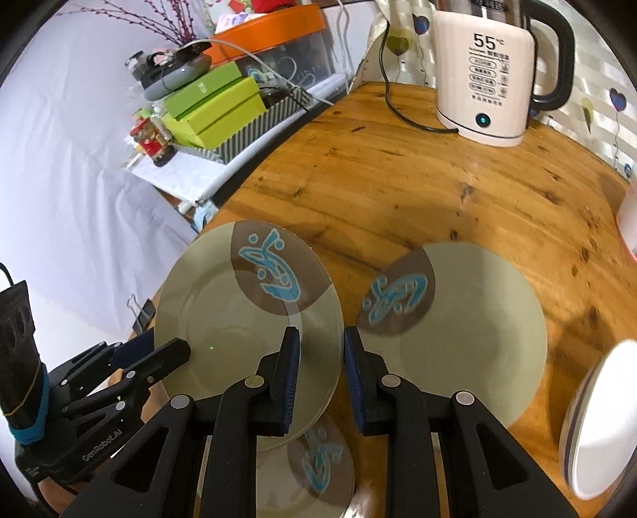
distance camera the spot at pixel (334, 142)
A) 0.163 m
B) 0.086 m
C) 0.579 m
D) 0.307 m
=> D) 0.307 m
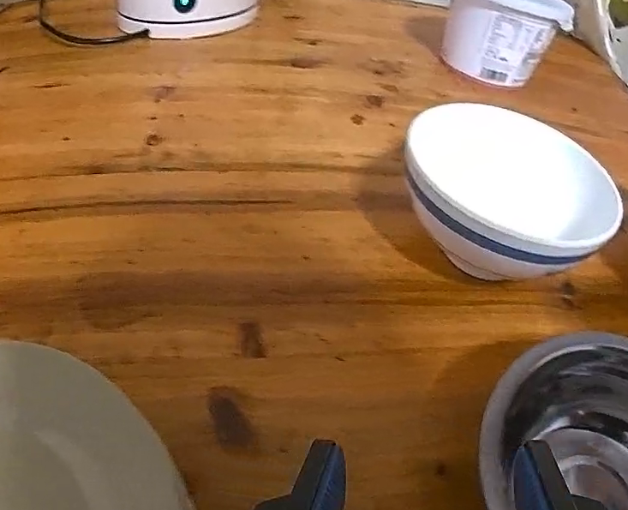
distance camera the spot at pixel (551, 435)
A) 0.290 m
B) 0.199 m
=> B) 0.199 m
